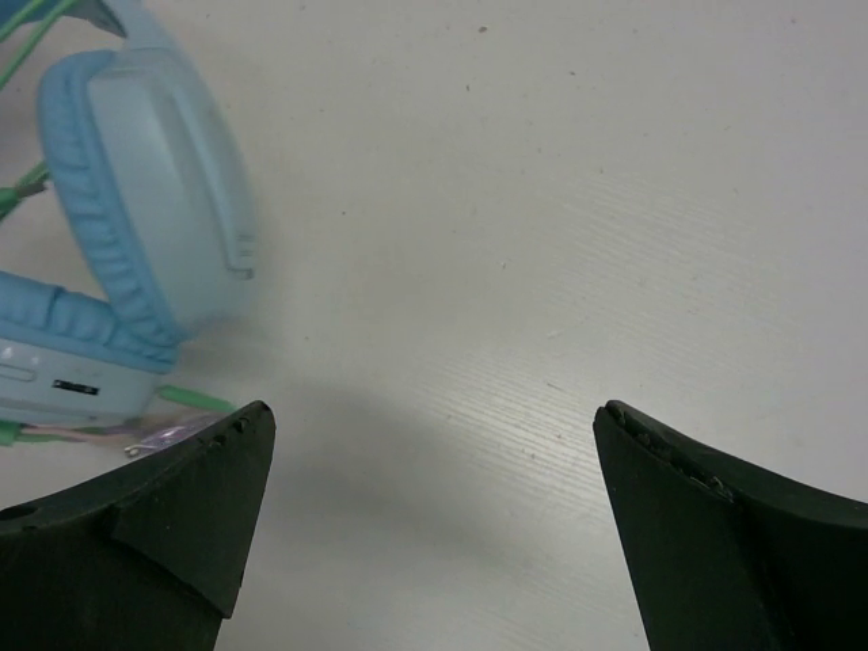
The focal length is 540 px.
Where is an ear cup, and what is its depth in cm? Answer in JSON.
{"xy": [76, 159], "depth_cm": 17.3}
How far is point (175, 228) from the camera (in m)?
0.188
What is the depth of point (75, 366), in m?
0.195
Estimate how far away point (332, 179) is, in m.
0.351
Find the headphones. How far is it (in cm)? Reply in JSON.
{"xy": [143, 159], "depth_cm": 17.9}
